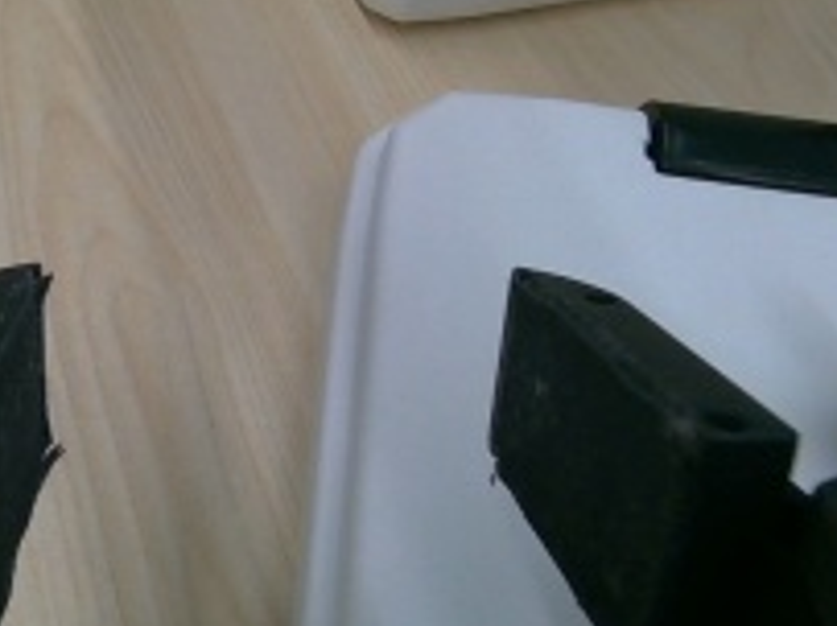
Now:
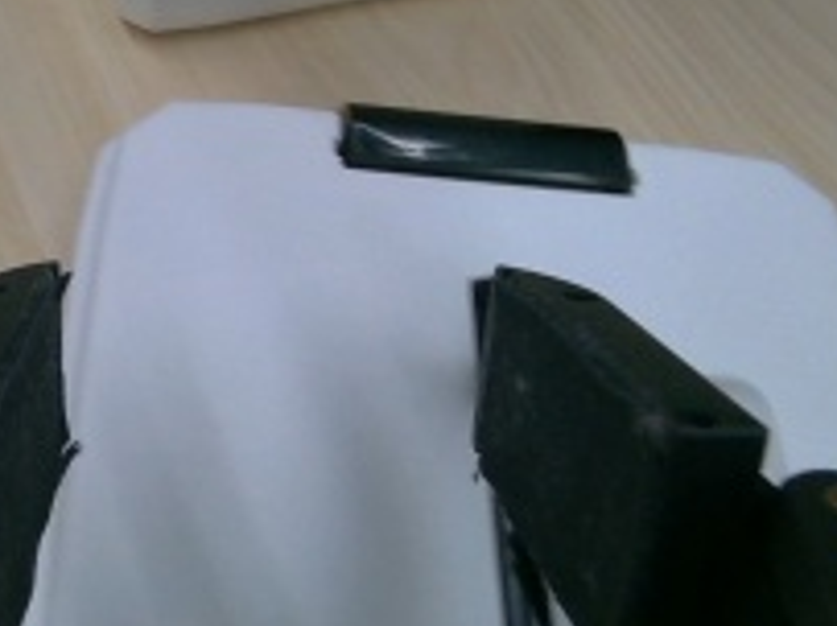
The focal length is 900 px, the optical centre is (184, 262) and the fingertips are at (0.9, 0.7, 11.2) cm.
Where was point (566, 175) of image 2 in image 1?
out of view
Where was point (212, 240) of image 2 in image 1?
[504, 249]
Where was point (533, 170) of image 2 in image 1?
out of view
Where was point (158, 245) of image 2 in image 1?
[443, 251]
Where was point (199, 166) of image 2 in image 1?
[485, 165]
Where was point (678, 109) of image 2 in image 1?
out of view
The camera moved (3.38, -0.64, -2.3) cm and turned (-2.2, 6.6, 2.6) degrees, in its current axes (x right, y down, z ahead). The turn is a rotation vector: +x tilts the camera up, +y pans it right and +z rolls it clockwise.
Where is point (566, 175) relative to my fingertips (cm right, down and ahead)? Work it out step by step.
In image 1: out of view, so can't triangulate
Estimated depth: about 20.9 cm
Right of the camera = (x - centre x) * depth / focal length = (566 - 184) * 20.9 / 900 = 8.9 cm
Down from the camera = (y - centre y) * depth / focal length = (175 - 262) * 20.9 / 900 = -2.0 cm
From the fingertips = (right, down, depth) - fingertips = (8.9, -2.0, 20.9) - (0.9, 0.7, 11.2) = (8.0, -2.7, 9.7) cm
Is that point where the fingertips would close? no
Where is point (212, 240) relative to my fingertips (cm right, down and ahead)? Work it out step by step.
In image 1: (504, 249)
Lens distortion: small
Without the rotation = (504, 249) rotated by (2.2, -6.6, -2.6) degrees = (390, 204)
Shift in x = 390 - 212 = 178 px
Pixels from centre = 390 - 184 = 206 px
Depth = (focal length * move right - pixels from centre * move ahead) / shift = (900 * 3.38 - 206 * (-2.3)) / 178 = (3042 - (-473.8)) / 178 = 3515.8 / 178 = 19.8 cm
Right of the camera = (x - centre x) * depth / focal length = (212 - 184) * 19.8 / 900 = 0.6 cm
Down from the camera = (y - centre y) * depth / focal length = (240 - 262) * 19.8 / 900 = -0.5 cm
From the fingertips = (right, down, depth) - fingertips = (0.6, -0.5, 19.8) - (0.9, 0.7, 11.2) = (-0.3, -1.2, 8.6) cm
Is that point where the fingertips would close? no
